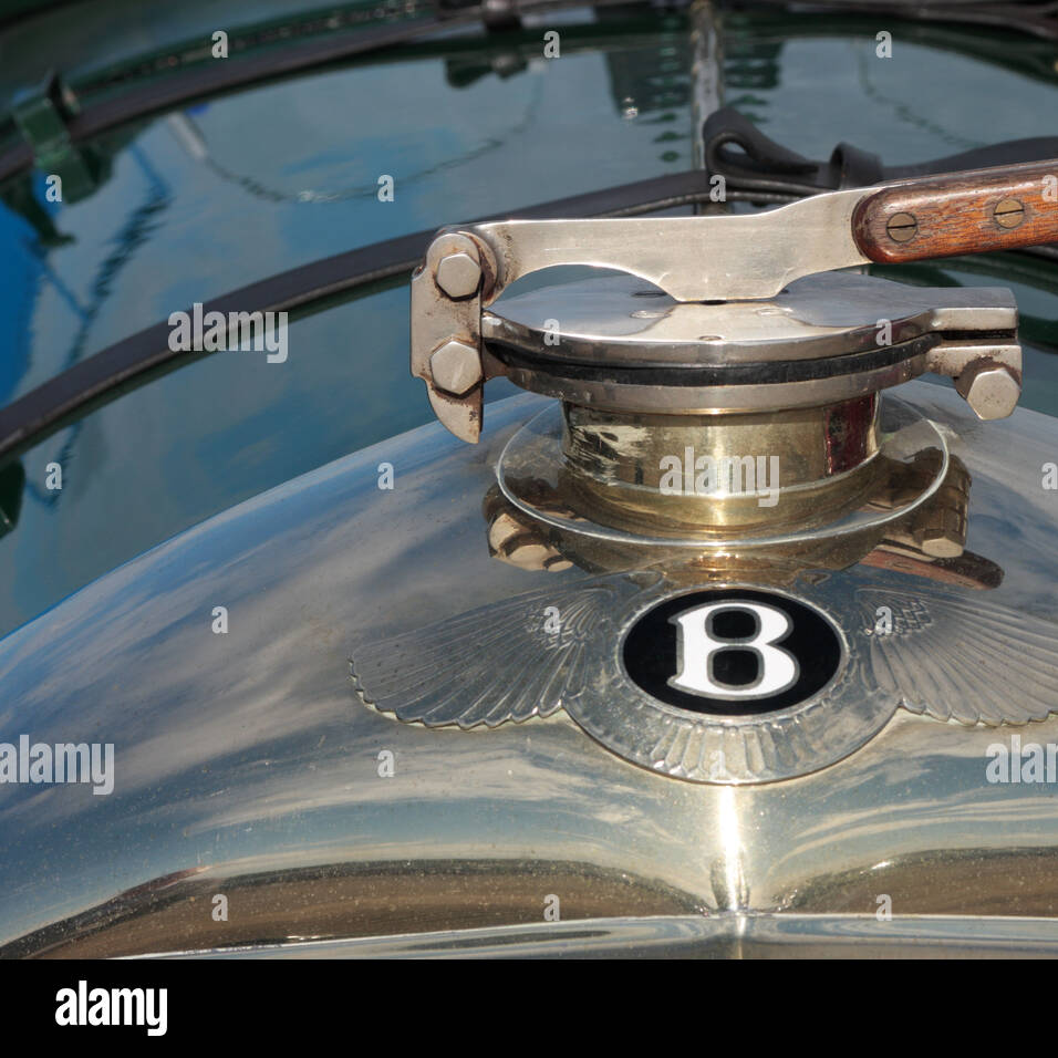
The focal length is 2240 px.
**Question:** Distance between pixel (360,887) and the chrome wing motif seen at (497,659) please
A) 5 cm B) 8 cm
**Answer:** A

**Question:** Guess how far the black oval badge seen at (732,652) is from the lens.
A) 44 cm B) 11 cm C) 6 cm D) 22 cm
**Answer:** A

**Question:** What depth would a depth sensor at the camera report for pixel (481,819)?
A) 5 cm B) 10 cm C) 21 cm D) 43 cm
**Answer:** D

